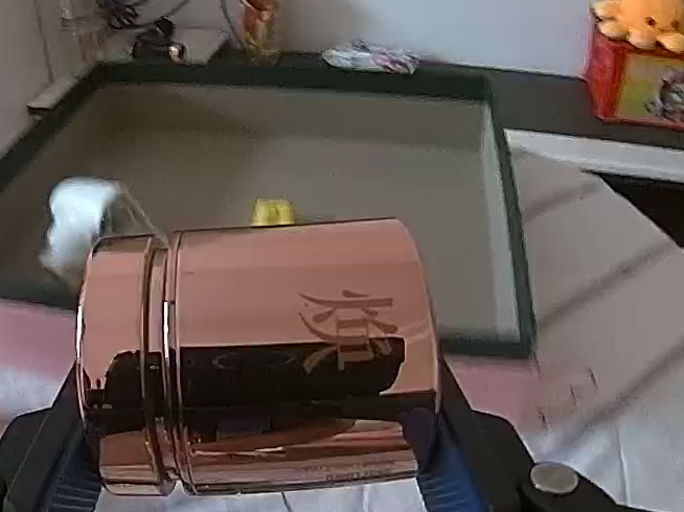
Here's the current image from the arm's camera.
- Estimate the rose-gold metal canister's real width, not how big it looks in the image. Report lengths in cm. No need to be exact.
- 5 cm
